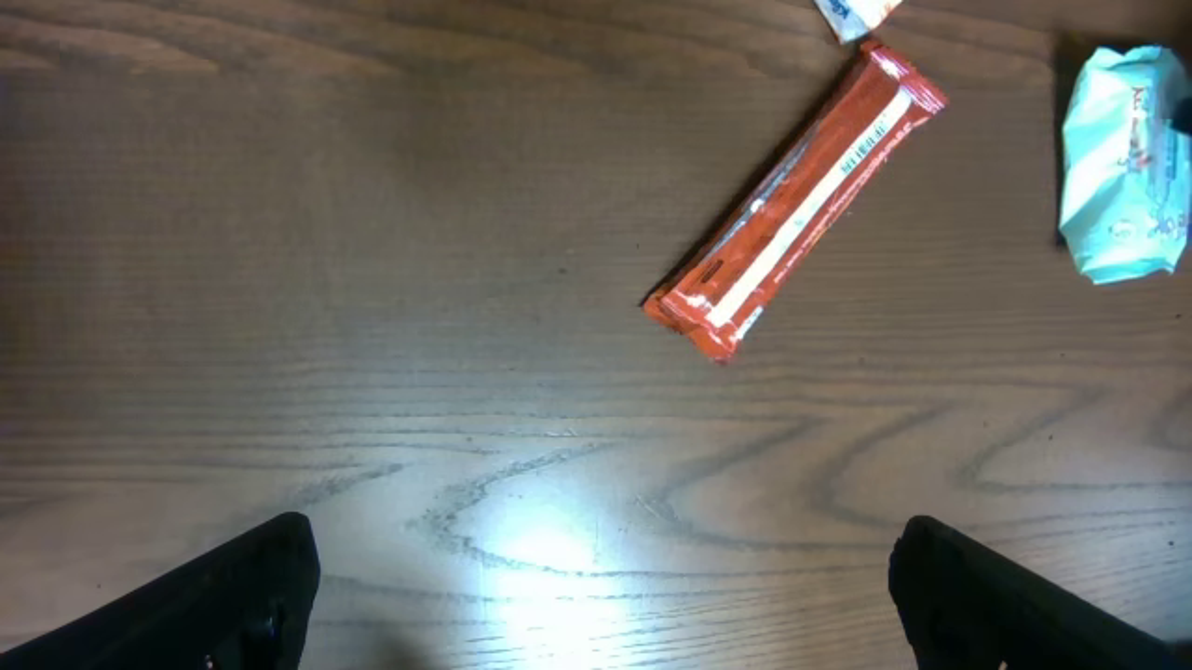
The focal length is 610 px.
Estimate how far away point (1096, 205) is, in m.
0.351
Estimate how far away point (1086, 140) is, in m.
0.346
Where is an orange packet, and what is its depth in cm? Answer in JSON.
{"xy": [714, 296], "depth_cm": 29.5}
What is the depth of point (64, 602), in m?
0.265
